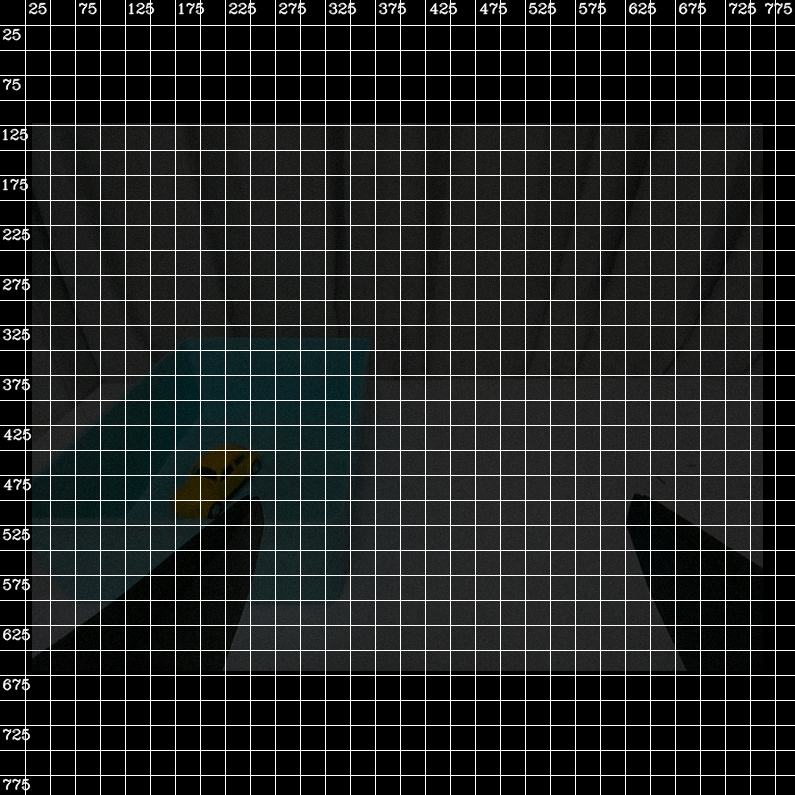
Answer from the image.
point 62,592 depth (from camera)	0.37 m
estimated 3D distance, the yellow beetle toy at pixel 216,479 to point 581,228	0.49 m
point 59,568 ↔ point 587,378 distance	0.63 m
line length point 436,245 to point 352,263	0.11 m
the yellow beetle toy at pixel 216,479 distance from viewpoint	0.42 m
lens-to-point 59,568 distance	0.33 m
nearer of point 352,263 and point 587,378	Point 352,263
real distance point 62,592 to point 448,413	0.47 m
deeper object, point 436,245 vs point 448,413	Point 448,413
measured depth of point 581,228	0.54 m
